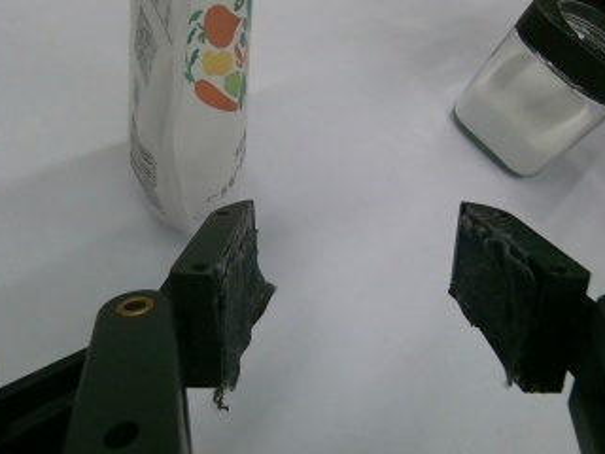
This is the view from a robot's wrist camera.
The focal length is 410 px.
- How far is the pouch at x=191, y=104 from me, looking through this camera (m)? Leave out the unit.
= 0.132
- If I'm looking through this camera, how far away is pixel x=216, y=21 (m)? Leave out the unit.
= 0.129
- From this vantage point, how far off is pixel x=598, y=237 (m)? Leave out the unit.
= 0.252
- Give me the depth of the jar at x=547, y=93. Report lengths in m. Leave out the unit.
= 0.219
